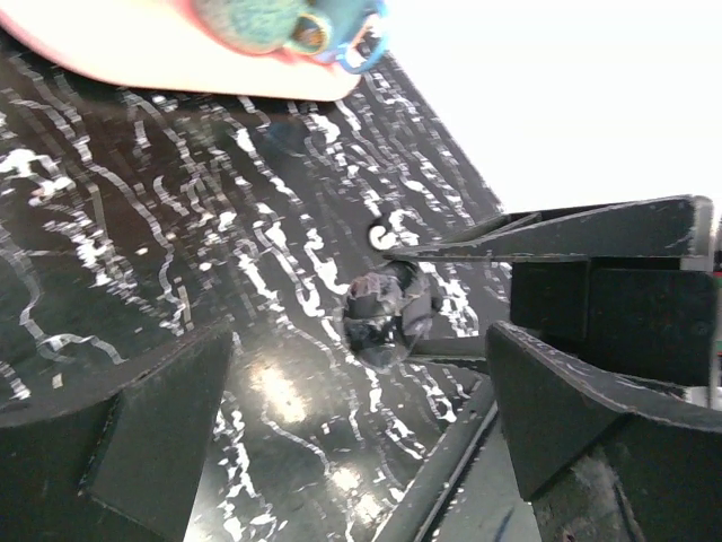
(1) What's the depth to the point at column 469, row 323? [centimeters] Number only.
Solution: 53
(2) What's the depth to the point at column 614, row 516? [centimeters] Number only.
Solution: 8
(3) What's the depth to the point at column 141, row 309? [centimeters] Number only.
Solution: 32
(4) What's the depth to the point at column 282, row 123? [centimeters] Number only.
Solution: 49
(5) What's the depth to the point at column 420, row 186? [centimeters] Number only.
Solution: 60
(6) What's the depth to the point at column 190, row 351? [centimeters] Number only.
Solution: 11
